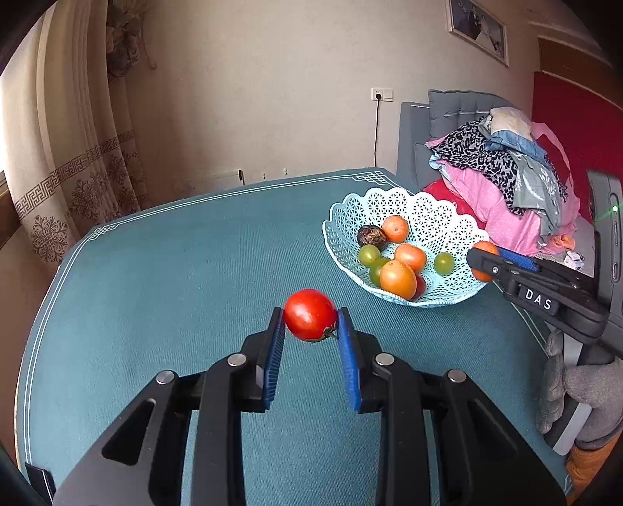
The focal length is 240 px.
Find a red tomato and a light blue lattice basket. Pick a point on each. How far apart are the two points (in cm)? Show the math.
Red tomato: at (310, 313), depth ≈ 11.2 cm
Light blue lattice basket: at (409, 202), depth ≈ 34.3 cm
Gap across the image ≈ 18.9 cm
Depth gap = 34.3 - 11.2 = 23.1 cm
Total distance = √(gap across the image² + depth gap²) = √(18.9² + 23.1²) = 29.8 cm
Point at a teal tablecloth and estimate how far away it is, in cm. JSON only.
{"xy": [175, 280], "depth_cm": 28.8}
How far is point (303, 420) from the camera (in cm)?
16.6
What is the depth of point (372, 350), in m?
0.09
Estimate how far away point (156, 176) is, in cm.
116.6
